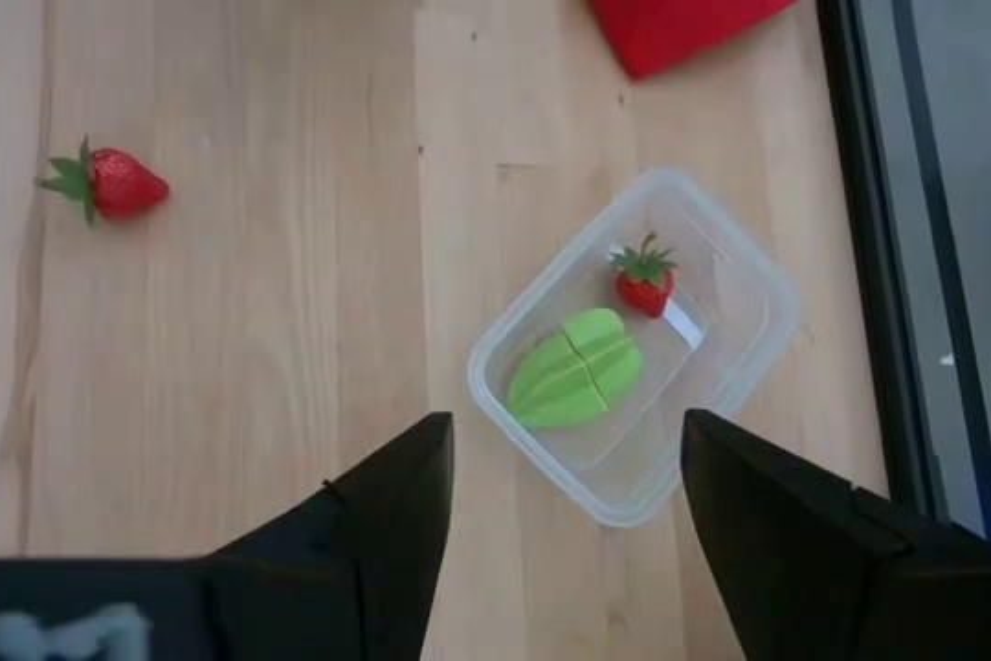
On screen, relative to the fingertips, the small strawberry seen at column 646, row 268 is higher.
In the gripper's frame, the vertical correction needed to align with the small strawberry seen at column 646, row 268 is 29 millimetres down.
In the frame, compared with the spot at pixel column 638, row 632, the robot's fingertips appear higher.
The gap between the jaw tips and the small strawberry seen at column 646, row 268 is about 248 millimetres.
